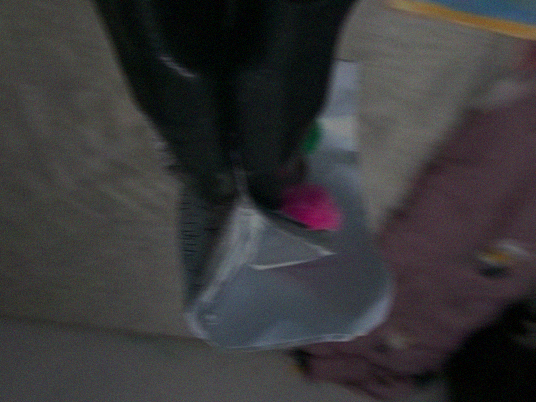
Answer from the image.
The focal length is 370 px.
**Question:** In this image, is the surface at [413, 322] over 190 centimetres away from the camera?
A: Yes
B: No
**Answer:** B

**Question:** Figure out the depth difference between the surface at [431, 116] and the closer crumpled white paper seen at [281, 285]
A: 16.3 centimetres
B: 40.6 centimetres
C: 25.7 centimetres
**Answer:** B

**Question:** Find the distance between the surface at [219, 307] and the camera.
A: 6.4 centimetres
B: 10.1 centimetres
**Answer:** B

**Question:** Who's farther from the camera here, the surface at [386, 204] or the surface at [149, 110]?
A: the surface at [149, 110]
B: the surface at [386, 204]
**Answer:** B

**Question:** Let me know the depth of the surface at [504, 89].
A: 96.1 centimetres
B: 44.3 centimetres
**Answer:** B

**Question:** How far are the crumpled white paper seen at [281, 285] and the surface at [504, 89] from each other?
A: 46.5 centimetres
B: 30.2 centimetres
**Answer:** A

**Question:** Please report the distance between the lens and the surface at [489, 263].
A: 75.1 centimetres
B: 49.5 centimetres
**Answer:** A

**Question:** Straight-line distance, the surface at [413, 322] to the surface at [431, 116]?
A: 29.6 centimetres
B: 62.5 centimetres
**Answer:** B

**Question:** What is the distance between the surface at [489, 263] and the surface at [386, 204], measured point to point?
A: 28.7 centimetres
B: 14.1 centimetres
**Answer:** A

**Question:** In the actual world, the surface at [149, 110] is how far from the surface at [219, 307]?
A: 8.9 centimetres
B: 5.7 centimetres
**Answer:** B

